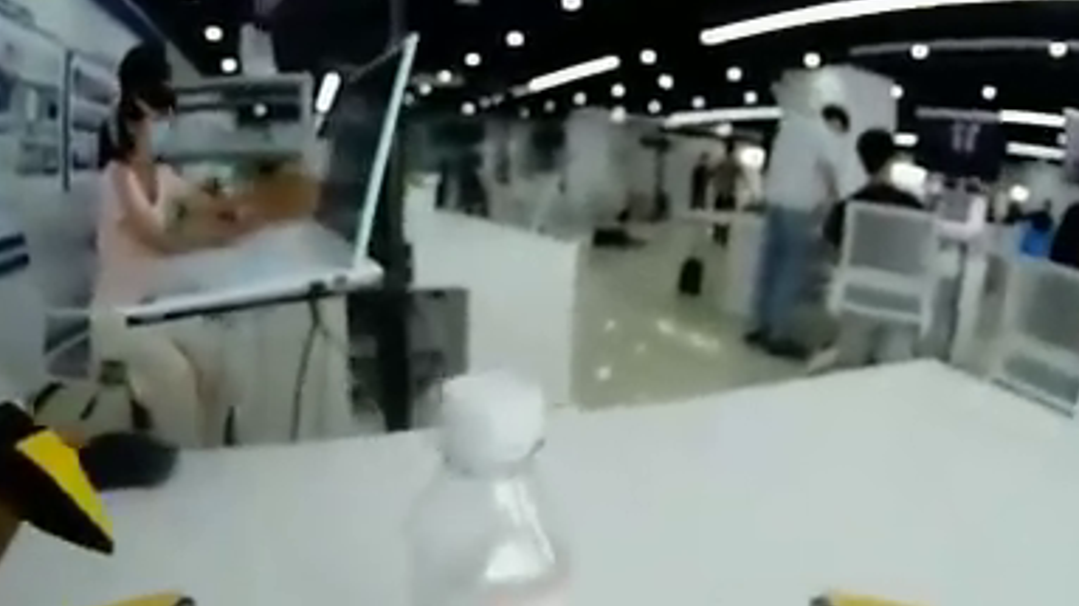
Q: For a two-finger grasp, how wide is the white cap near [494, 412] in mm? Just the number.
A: 32
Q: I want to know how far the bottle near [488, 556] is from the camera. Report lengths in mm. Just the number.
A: 168
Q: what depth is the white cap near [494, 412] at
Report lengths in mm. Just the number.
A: 173
